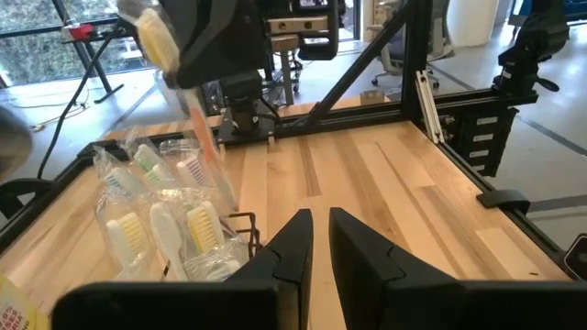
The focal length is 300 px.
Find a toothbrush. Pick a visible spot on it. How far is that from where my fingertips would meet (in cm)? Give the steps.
Where the fingertips would meet: pixel (323, 219), depth ≈ 11.0 cm
Toothbrush: pixel (206, 235), depth ≈ 16.9 cm
Ahead = object depth − fingertip depth = 16.9 − 11.0 = 5.9 cm
Right of the fingertips ≈ -6.1 cm
Down from the fingertips ≈ 1.9 cm
Total distance = √(ahead² + right² + down²) = √(5.9² + (-6.1)² + 1.9²) = 8.7 cm
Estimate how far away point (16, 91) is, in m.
4.233
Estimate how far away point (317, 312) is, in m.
0.307
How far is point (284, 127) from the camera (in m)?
0.644
